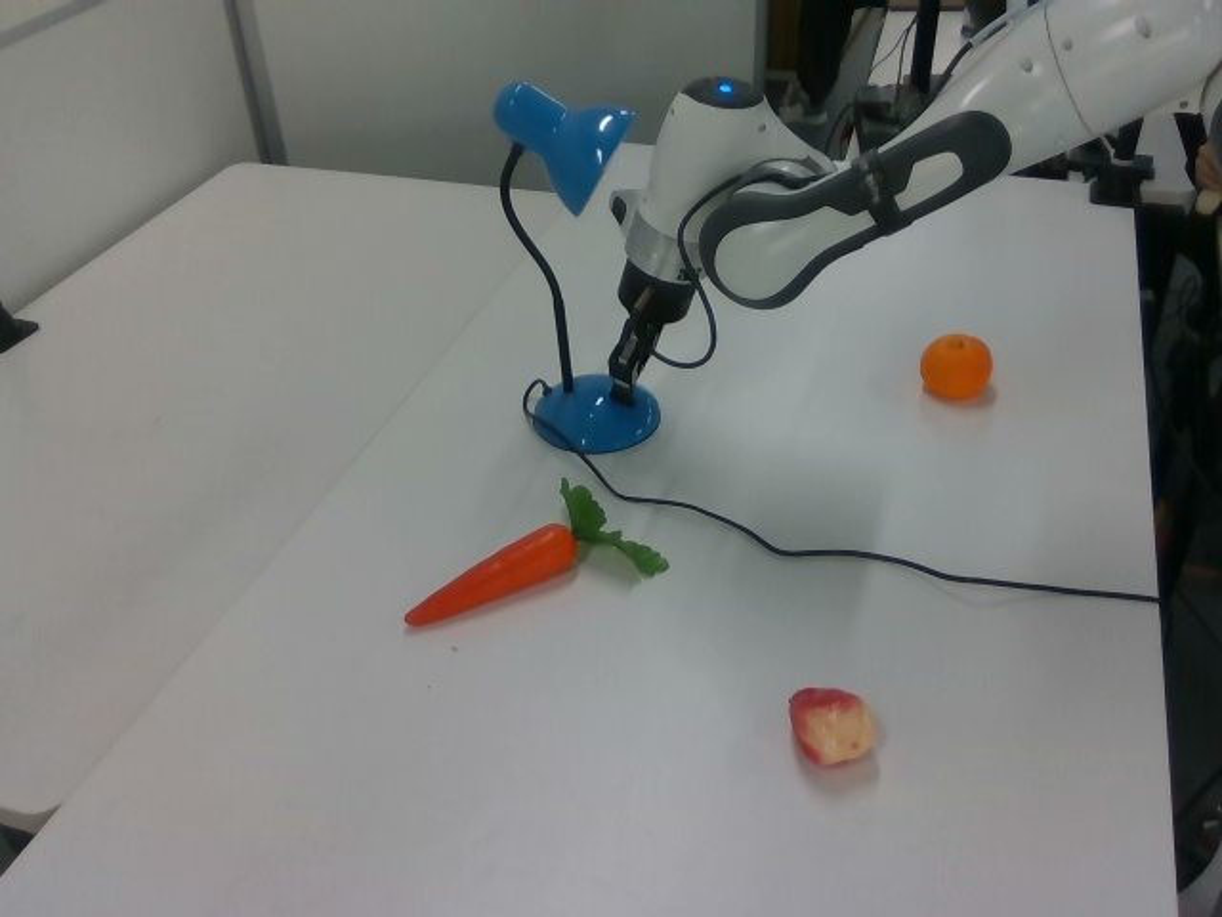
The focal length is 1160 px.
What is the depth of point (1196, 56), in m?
0.826
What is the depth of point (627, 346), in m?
1.146
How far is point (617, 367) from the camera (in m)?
1.152
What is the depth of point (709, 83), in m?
1.015
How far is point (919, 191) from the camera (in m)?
0.897
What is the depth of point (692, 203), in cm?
103.7
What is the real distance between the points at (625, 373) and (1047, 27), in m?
0.486
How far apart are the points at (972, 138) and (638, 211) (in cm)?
32.2
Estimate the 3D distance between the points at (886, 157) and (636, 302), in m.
0.308
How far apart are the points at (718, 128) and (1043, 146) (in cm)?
26.2
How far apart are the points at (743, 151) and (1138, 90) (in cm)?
31.4
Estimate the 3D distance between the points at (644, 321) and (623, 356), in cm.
4.0
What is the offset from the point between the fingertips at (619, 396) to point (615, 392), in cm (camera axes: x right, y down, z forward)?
-0.4, -0.3, -2.1
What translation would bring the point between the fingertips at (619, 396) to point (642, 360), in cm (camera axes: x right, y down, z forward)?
2.3, -3.4, -6.1
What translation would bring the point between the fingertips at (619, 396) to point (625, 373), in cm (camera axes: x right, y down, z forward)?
0.5, -1.8, -9.0
